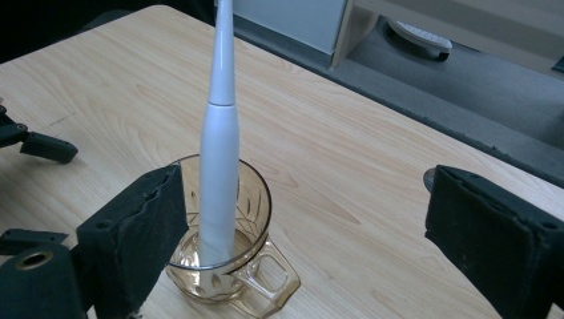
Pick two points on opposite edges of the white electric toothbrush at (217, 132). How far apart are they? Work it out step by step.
Real size ≈ 2.0 cm
Edges: (203, 132), (239, 133)
Size in pixels = √((239 − 203)² + (133 − 132)²) = 36 px
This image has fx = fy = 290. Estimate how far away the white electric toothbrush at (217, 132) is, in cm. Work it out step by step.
Depth = focal length × real size ÷ size in pixels = 290 × 2.0 ÷ 36 = 16.1 cm
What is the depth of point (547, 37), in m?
0.98
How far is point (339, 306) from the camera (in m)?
0.23
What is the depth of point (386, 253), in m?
0.27
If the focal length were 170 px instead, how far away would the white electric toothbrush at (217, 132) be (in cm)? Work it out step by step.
Depth = focal length × real size ÷ size in pixels = 170 × 2.0 ÷ 36 = 9.4 cm
